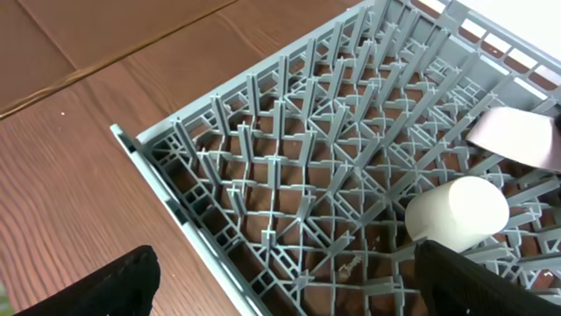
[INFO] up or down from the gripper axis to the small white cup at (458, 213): down
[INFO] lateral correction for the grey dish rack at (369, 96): right
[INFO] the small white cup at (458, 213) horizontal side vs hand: right
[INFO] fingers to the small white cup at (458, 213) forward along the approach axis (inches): 6
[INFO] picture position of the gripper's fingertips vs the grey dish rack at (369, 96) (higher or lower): lower
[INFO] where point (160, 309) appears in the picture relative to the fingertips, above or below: below
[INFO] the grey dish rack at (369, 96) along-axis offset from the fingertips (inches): 13
